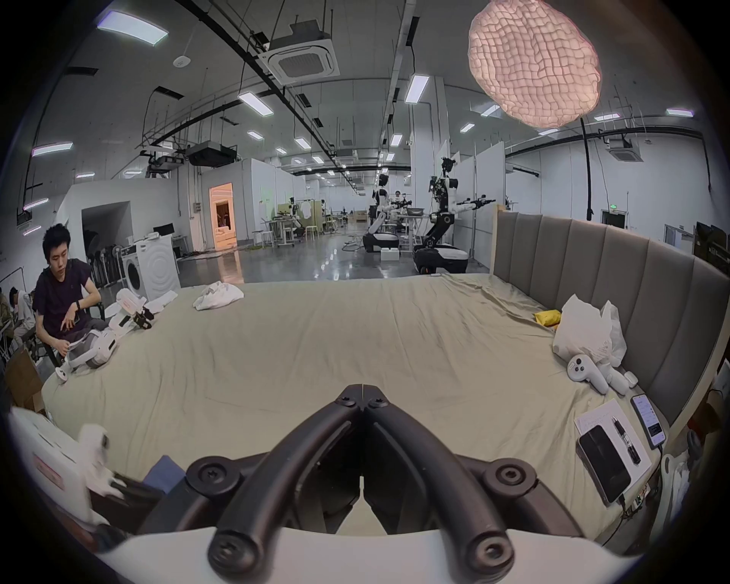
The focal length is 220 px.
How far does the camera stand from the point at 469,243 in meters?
3.366

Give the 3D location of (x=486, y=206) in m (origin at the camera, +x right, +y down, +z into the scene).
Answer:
(1.732, -1.231, 2.628)

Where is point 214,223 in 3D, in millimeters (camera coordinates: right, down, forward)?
(-5120, -2342, 5918)

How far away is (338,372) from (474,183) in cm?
356.9

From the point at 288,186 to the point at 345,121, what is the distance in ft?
9.820

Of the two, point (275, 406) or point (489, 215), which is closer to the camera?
point (275, 406)

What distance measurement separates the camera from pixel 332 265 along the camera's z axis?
3472 mm

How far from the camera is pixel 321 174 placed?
633.2cm

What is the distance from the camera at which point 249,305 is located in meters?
0.790

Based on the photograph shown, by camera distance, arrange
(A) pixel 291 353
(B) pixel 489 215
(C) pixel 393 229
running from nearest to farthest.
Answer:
1. (A) pixel 291 353
2. (B) pixel 489 215
3. (C) pixel 393 229

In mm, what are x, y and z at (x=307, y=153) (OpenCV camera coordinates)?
(-1999, -4848, 6331)

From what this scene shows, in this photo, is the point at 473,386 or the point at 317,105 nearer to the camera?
the point at 473,386

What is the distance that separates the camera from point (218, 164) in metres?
5.212

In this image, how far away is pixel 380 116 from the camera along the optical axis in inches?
218.55

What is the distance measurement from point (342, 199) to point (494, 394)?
713.9 centimetres

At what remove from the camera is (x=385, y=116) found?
5.219 meters

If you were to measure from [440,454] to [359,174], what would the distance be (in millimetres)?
7485

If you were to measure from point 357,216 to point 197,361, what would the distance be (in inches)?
264.80

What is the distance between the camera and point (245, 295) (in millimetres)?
899

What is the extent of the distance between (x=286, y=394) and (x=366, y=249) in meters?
3.980

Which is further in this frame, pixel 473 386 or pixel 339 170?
pixel 339 170

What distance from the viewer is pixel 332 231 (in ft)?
21.912

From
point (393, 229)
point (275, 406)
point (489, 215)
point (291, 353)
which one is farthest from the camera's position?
point (393, 229)
